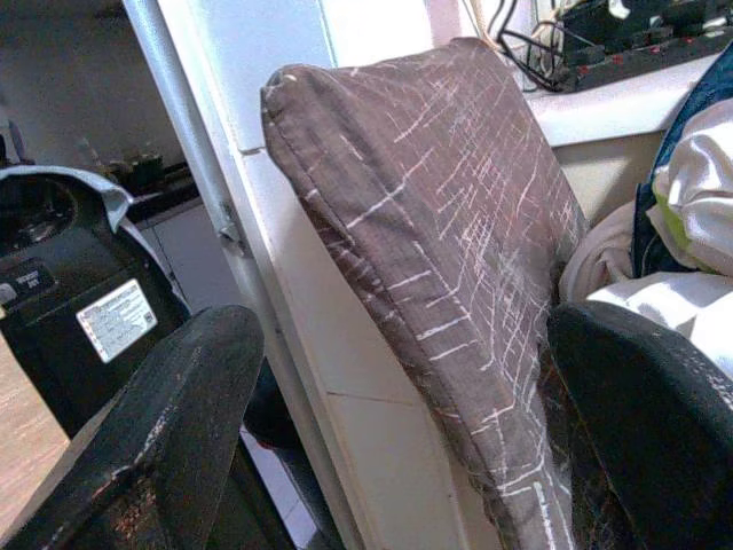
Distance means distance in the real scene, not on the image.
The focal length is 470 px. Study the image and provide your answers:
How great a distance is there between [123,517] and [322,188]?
19.4cm

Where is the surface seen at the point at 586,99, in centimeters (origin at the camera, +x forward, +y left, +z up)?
(54.1, -25.3, 20.7)

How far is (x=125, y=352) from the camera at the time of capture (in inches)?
14.64

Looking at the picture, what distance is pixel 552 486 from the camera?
0.286 meters

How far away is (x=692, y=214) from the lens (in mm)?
237

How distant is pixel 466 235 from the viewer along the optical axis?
288 millimetres

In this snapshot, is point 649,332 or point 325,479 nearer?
point 649,332

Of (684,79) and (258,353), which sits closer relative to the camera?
(258,353)

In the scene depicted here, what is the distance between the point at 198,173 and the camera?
1.400 feet

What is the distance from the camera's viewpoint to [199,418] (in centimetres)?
7.0

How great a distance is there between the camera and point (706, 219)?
0.758 ft

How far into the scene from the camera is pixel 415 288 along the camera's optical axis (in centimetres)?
24.8

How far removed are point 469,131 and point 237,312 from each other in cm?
30.3

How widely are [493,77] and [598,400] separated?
0.409m

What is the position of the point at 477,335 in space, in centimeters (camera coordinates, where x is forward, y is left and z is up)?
(26.4, -6.0, -3.3)

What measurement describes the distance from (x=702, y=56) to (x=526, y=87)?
0.697ft

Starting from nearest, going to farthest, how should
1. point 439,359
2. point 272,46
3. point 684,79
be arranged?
point 439,359 → point 272,46 → point 684,79

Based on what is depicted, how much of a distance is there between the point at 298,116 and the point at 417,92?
115 millimetres

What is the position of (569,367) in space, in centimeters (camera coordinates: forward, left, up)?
(9.5, -4.1, -1.8)

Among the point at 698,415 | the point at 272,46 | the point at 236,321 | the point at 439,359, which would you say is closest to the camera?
the point at 698,415

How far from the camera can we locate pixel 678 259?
256 millimetres

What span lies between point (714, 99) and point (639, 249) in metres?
0.202

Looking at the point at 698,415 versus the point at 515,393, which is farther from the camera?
the point at 515,393
